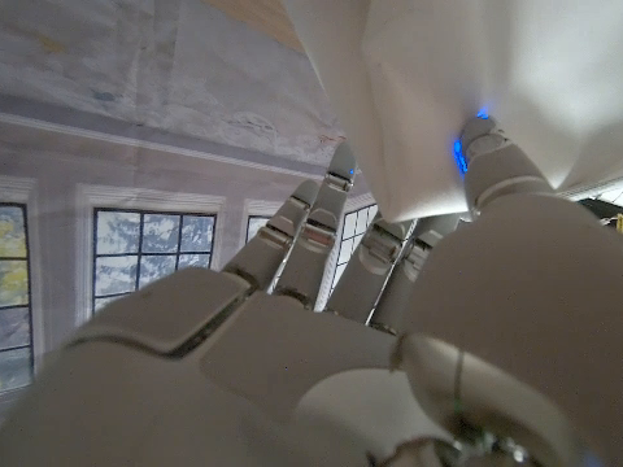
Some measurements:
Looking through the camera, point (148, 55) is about 449 mm away.
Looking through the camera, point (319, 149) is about 670 mm away.
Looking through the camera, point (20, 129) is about 401 mm away.
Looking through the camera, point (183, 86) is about 481 mm away.
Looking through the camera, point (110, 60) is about 429 mm away.
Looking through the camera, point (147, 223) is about 505 mm away.
